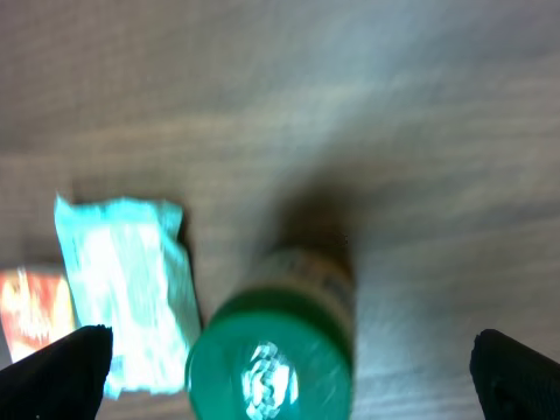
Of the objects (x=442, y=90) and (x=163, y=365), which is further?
(x=163, y=365)

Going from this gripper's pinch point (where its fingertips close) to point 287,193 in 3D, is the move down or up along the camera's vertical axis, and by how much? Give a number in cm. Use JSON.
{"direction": "up", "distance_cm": 4.4}

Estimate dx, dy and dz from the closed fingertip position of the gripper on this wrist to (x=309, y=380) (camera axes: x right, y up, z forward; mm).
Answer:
(7, -21, 28)

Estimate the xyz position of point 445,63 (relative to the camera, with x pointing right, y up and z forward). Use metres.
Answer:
(0.081, 0.072, 0.182)

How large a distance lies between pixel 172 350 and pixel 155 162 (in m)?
0.108

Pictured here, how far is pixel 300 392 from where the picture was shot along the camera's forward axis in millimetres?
123

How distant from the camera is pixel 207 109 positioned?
8.24 inches

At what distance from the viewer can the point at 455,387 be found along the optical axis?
213 millimetres

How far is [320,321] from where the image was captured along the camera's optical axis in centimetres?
13.1

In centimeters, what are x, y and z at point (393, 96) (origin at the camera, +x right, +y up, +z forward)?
(5.8, 5.8, 18.9)

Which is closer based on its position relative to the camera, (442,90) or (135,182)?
(442,90)

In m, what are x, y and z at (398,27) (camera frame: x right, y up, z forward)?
(0.058, 0.090, 0.182)

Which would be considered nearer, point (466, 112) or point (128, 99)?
point (466, 112)

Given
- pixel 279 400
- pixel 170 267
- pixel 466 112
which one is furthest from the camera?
pixel 170 267

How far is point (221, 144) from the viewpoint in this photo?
21.2 cm

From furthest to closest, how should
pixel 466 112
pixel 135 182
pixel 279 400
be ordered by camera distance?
pixel 135 182 → pixel 466 112 → pixel 279 400

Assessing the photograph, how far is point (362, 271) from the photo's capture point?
210mm

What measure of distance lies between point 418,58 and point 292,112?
6.8 cm

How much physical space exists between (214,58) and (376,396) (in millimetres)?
214

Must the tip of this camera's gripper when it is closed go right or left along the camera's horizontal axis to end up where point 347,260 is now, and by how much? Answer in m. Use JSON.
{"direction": "right", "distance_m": 0.035}

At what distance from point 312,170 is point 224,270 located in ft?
0.259

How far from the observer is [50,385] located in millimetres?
75

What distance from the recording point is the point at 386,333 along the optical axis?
215 millimetres

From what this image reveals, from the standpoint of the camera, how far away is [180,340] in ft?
0.693

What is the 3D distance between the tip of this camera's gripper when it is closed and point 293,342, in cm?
3.0

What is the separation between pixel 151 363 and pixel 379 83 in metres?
0.203

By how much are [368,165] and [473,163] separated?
0.172ft
